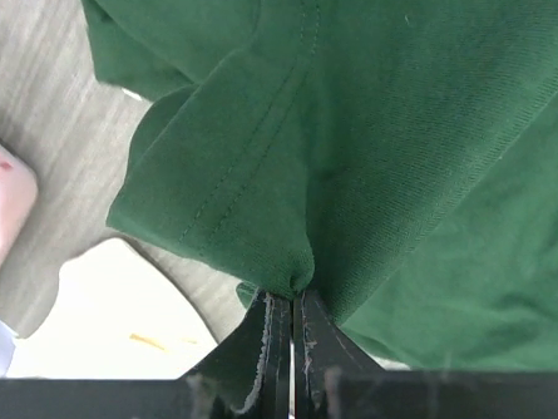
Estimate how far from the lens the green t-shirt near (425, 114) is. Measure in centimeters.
14.7 cm
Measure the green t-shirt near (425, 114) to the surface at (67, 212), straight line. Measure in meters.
0.257 m
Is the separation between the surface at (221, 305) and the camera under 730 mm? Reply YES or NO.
YES
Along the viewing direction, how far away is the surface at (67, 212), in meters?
0.326 m
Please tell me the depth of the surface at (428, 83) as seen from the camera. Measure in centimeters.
15.0 cm
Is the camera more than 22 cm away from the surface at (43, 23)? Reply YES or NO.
YES
